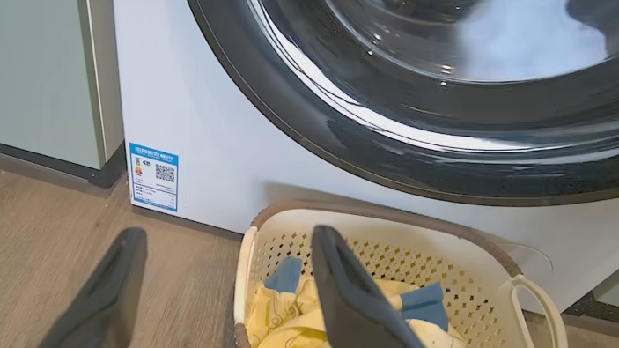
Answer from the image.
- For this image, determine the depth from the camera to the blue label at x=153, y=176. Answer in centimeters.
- about 54.7cm
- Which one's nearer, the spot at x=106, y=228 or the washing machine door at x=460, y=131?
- the washing machine door at x=460, y=131
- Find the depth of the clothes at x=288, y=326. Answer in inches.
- about 17.8in
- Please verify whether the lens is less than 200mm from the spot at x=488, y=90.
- no
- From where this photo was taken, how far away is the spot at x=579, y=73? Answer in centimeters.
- about 36.9cm
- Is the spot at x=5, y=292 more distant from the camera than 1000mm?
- no
